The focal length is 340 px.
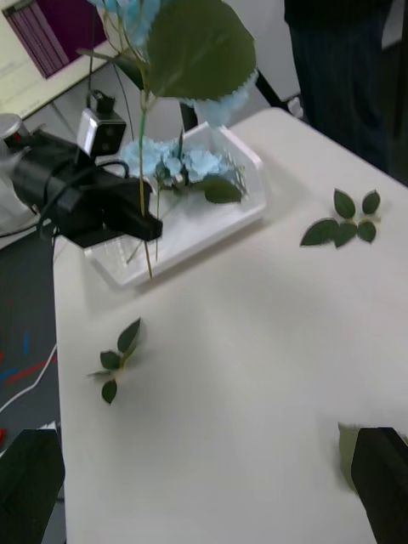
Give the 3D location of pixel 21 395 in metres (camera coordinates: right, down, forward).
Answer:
(-0.844, 0.582, 1.572)

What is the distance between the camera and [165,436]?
48.0cm

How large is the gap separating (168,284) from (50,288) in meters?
1.579

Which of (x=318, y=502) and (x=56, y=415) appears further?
(x=56, y=415)

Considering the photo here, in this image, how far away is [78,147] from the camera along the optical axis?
13.87 inches

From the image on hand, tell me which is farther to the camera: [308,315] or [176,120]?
[176,120]

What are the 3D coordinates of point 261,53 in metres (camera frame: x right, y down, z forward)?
(0.376, -1.342, 2.016)

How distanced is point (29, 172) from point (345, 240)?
0.489m

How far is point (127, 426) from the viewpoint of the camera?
50.9cm

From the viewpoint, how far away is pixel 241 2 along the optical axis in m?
1.816

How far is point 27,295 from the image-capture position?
6.671ft

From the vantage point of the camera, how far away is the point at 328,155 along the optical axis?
72.4 centimetres

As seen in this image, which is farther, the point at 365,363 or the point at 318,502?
the point at 365,363

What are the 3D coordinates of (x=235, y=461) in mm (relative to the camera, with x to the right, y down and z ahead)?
(47, 244, 428)

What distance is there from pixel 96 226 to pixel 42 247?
86.11 inches

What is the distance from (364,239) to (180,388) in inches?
15.37

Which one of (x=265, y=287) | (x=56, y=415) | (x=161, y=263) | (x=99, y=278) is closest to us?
(x=265, y=287)

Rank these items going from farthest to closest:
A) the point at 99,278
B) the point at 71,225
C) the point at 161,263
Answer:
the point at 99,278 > the point at 161,263 > the point at 71,225

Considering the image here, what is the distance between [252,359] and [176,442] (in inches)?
6.35

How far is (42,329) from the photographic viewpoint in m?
1.798

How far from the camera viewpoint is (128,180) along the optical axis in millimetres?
375

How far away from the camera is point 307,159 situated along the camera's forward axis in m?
0.741
